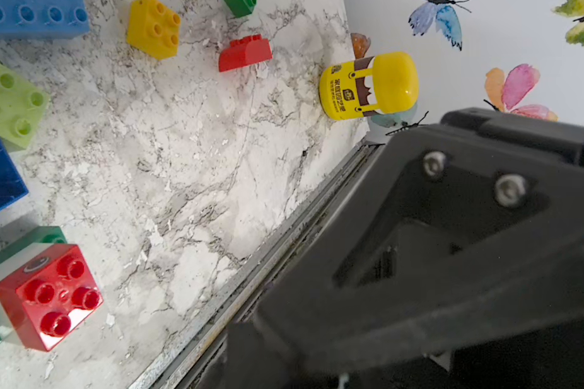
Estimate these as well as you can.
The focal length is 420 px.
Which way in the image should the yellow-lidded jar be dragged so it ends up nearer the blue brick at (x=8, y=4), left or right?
left
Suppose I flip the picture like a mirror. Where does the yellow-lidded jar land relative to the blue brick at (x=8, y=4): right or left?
left
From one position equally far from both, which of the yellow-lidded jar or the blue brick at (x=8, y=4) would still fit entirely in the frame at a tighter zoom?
the blue brick
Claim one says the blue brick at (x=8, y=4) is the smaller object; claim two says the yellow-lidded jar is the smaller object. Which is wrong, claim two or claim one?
claim two
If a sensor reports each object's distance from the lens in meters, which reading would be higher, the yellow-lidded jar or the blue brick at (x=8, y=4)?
the yellow-lidded jar
